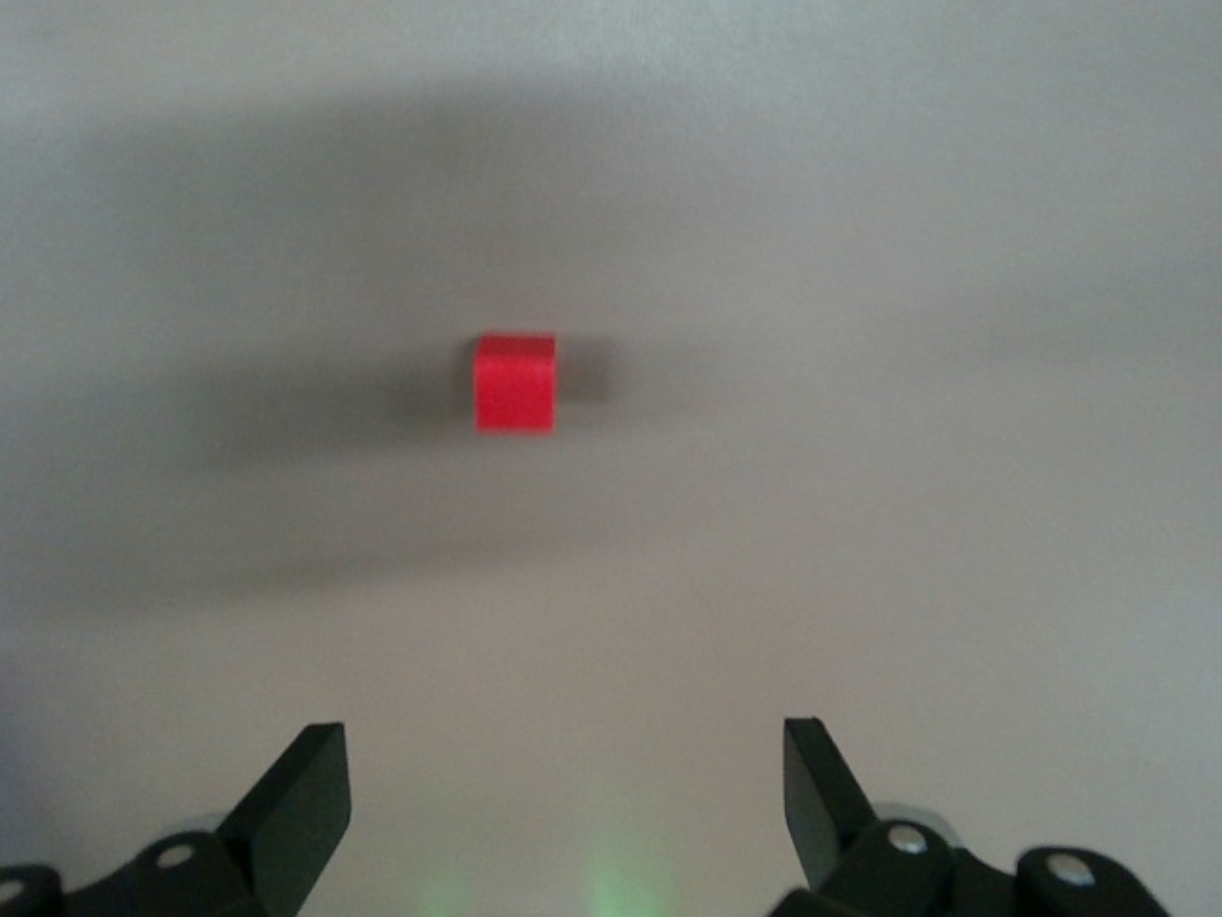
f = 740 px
The red cube at (516, 363): how wide, in m?
0.036 metres
From where this photo was taken, how far away is the red cube at (516, 363), in m?
0.327 metres
